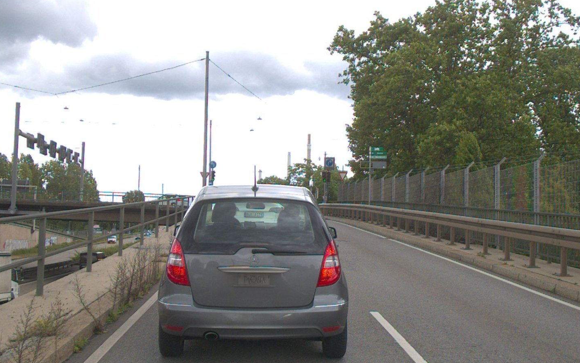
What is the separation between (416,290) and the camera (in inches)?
414

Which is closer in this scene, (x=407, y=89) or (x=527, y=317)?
(x=527, y=317)

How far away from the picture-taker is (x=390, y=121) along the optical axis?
38.4m

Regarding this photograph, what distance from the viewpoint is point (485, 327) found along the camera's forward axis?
769 centimetres

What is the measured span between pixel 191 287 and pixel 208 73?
46809 millimetres

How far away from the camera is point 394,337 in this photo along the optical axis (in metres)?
7.07

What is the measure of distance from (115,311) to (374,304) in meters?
3.52

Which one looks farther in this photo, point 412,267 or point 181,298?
point 412,267

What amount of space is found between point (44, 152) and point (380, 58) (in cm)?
3725

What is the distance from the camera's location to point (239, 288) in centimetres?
572

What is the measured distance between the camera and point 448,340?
7060mm

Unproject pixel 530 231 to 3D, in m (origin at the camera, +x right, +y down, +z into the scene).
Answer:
(4.82, 0.96, 13.23)

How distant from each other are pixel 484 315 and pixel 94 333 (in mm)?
4826

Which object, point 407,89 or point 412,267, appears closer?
point 412,267

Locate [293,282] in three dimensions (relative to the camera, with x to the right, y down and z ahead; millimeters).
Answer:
(27, 842, 5744)

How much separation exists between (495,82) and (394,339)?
109 feet

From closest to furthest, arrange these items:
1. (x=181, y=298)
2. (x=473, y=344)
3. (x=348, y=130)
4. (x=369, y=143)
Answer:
(x=181, y=298) < (x=473, y=344) < (x=369, y=143) < (x=348, y=130)

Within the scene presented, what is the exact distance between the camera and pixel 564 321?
8215 mm

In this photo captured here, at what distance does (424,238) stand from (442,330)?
42.1ft

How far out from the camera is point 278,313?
5570 millimetres

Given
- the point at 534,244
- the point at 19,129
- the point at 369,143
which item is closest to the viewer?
the point at 534,244

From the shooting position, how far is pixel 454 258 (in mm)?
15562

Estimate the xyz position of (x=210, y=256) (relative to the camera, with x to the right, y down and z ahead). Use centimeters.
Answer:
(-69, 62, 571)
